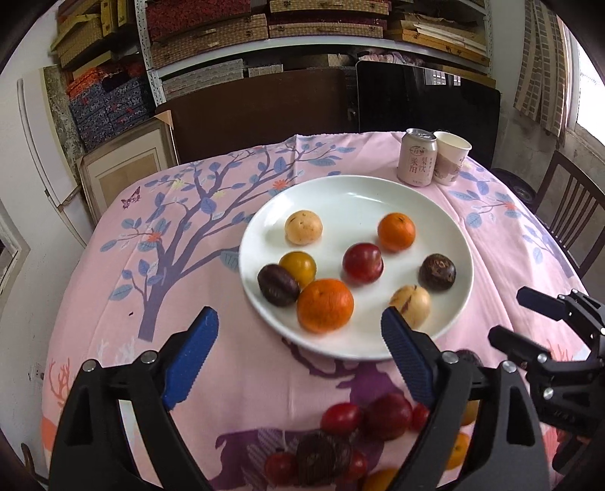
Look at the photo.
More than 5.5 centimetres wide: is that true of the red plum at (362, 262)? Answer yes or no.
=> no
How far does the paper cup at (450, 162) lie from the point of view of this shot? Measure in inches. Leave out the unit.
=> 12.4
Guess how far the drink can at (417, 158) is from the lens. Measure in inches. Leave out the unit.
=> 12.6
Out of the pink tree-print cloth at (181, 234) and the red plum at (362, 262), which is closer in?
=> red plum
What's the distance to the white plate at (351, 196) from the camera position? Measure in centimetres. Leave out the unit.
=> 32.1
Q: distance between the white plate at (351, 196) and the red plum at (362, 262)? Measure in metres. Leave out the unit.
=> 0.143
